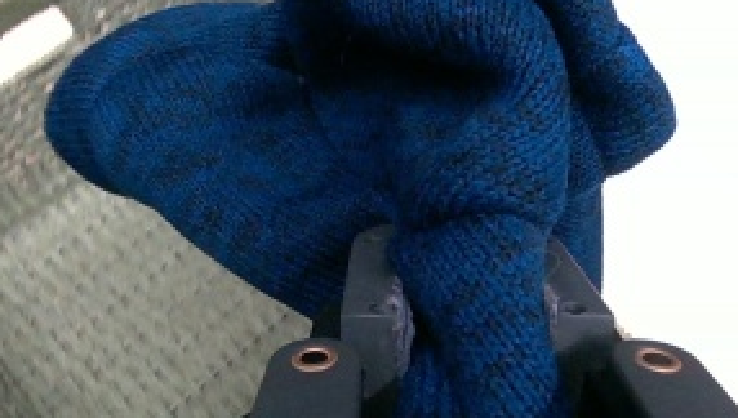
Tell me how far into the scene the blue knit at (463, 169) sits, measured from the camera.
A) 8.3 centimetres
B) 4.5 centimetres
A
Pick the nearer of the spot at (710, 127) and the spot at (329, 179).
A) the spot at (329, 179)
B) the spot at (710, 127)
A
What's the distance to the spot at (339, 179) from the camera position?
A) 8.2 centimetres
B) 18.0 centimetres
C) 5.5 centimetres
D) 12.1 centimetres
D
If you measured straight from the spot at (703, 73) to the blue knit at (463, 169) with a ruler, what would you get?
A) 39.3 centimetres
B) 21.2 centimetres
A
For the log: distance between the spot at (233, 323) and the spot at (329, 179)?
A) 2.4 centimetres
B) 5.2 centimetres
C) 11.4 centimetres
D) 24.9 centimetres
D
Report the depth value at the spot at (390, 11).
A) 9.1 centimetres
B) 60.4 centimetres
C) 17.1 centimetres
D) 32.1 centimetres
A
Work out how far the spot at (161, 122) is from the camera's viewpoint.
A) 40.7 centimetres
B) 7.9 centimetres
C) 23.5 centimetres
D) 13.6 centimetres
D
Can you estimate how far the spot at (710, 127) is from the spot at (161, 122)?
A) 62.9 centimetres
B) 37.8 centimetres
B
